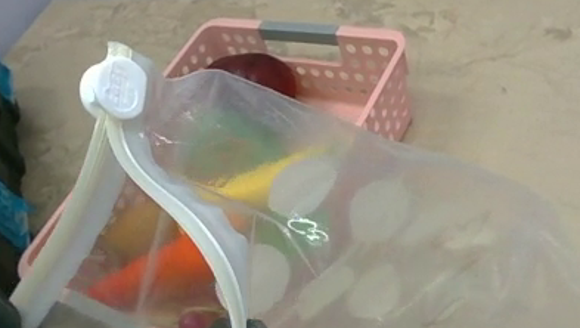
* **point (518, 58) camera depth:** 57 centimetres
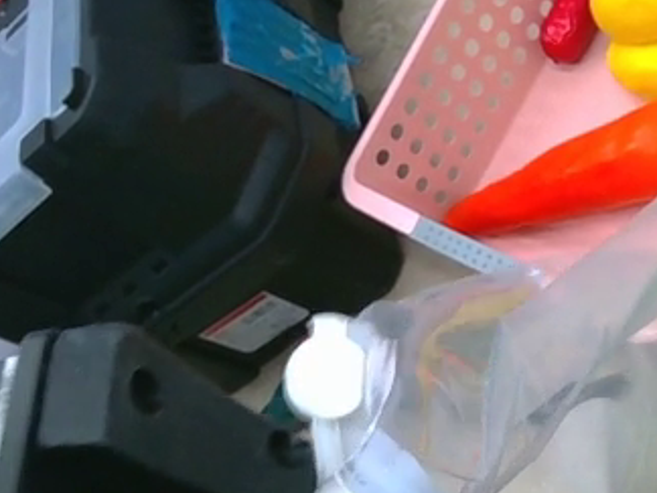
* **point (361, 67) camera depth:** 62 centimetres
